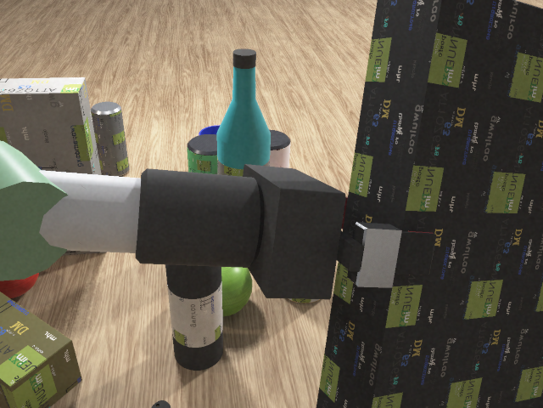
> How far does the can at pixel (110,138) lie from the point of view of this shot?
about 917 mm
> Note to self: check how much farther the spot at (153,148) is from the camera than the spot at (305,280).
about 803 mm
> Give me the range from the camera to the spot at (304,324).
about 670 mm
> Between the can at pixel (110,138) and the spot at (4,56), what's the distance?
about 866 mm
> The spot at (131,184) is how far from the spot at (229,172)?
about 440 mm
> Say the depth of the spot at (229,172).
about 713 mm
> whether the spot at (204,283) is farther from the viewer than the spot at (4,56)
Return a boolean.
false
